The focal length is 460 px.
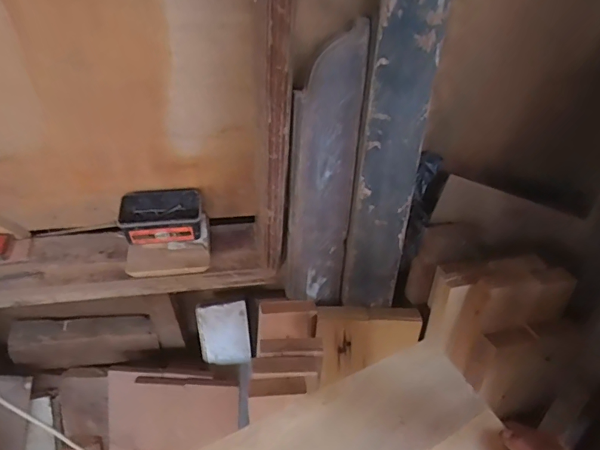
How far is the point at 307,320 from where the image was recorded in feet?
2.811

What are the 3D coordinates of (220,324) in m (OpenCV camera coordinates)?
(-0.176, 0.220, 1.009)

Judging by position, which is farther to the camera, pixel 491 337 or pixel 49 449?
pixel 49 449

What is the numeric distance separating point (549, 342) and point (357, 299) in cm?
35.5

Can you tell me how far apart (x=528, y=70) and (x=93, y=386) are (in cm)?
106.4

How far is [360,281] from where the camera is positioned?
2.794 ft

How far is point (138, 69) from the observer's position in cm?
66.1

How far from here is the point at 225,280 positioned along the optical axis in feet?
2.797

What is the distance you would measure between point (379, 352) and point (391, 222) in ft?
0.862

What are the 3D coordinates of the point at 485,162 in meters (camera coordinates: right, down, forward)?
(0.409, -0.138, 1.009)

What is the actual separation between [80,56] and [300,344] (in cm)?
55.0

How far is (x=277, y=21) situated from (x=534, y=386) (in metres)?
0.780

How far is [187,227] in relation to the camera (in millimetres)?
816

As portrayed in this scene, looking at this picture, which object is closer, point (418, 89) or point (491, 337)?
point (418, 89)

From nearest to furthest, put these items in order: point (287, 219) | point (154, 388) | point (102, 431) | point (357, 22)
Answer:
point (357, 22) < point (287, 219) < point (154, 388) < point (102, 431)

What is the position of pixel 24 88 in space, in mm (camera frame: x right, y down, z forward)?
(-406, -201, 674)

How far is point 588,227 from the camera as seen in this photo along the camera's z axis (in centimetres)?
89.0

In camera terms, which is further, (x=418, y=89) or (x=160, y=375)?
(x=160, y=375)

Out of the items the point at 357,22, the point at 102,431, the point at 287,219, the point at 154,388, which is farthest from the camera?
the point at 102,431

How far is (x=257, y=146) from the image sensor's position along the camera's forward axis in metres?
0.784

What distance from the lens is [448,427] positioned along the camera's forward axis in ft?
1.710

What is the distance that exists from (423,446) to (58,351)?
84.1 cm

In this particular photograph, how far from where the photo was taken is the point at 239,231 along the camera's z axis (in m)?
0.922
